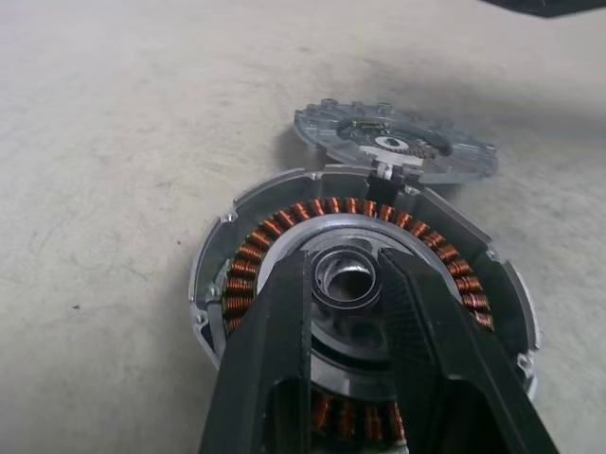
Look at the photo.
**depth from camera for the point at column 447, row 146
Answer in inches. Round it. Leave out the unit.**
6

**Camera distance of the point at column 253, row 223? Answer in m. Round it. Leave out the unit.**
0.12

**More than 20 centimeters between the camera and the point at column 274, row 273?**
no

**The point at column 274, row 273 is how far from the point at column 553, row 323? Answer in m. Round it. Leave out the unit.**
0.10

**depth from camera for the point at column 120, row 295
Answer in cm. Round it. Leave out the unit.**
12

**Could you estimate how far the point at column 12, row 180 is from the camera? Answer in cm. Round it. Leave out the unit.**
15

